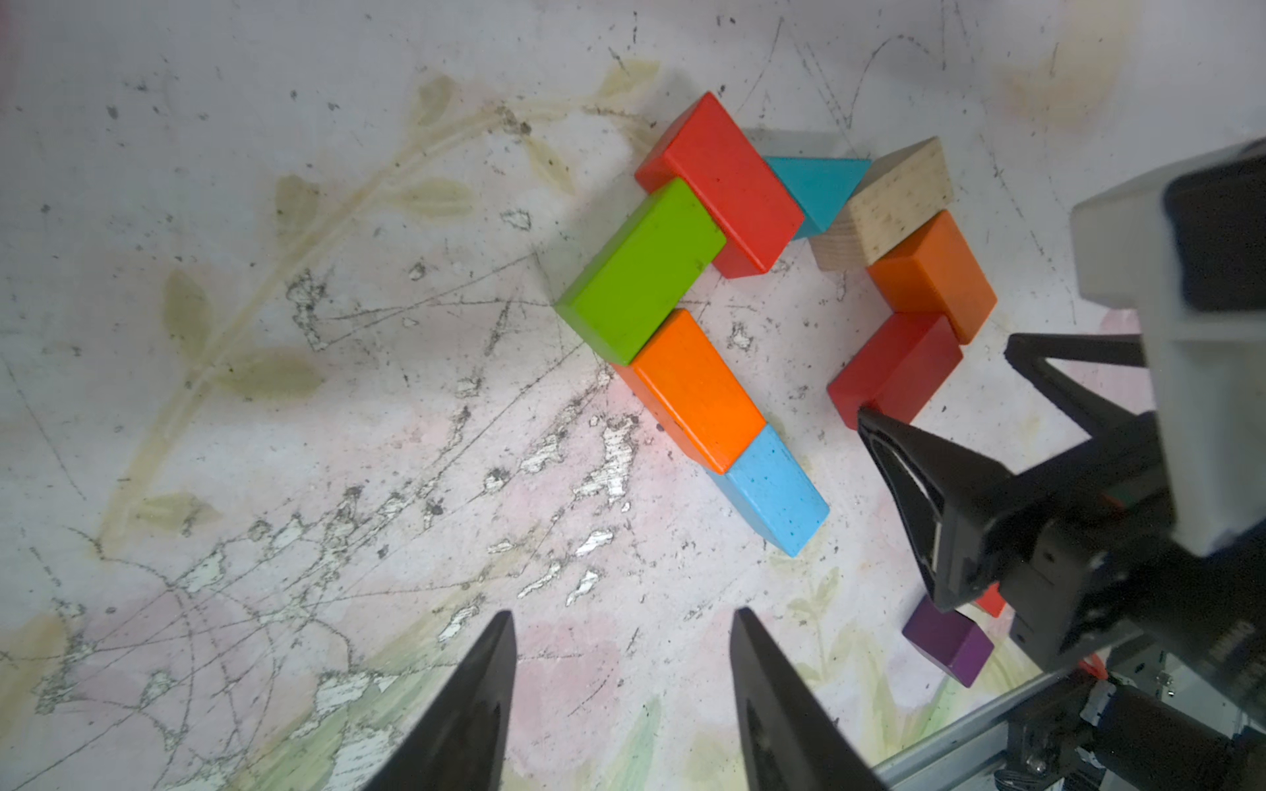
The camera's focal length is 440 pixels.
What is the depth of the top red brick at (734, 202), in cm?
16.0
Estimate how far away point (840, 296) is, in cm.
22.8
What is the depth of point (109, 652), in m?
0.141
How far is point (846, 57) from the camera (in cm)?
21.1
